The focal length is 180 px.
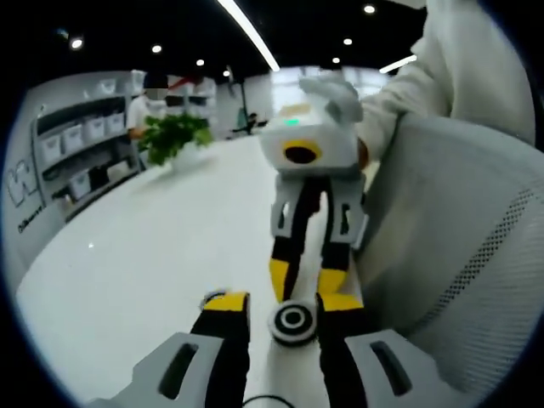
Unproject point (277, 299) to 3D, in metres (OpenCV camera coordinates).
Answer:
(-0.001, 0.087, 0.156)

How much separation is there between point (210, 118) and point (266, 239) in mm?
4564

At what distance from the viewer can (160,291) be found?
0.572 feet

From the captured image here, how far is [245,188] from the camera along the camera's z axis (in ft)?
1.468

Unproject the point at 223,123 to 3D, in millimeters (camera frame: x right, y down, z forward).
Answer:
(-1607, -2440, 4652)

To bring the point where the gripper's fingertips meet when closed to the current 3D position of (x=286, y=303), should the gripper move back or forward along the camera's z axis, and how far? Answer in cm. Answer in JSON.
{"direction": "forward", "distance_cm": 2.8}

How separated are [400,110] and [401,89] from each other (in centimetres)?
3.9

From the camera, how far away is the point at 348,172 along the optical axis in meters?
0.144

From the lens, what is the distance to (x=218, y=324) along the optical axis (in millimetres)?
67

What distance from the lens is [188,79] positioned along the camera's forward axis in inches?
119.25

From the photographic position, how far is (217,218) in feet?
1.066

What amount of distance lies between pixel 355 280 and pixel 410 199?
0.359ft

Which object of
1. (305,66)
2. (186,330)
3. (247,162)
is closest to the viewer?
(186,330)

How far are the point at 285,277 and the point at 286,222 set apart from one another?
0.051m

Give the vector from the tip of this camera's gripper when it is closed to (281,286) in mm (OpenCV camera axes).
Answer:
(-1, 13, 38)

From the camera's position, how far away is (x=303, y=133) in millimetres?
107

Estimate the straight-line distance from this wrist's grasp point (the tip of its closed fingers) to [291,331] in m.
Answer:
0.039

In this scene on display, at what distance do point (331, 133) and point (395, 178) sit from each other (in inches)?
5.67

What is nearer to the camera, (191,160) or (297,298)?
(297,298)

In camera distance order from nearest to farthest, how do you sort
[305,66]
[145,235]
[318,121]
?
1. [318,121]
2. [145,235]
3. [305,66]

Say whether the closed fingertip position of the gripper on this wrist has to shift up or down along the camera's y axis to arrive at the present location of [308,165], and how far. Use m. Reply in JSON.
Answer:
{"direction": "up", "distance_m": 0.091}

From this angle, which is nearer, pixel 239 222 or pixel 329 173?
pixel 329 173

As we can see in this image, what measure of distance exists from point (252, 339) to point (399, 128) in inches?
11.63

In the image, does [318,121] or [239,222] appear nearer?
[318,121]

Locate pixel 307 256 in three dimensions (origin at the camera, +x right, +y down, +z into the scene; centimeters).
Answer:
(3.6, 6.1, 22.0)

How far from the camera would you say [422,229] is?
0.453 feet

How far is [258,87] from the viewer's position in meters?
4.425
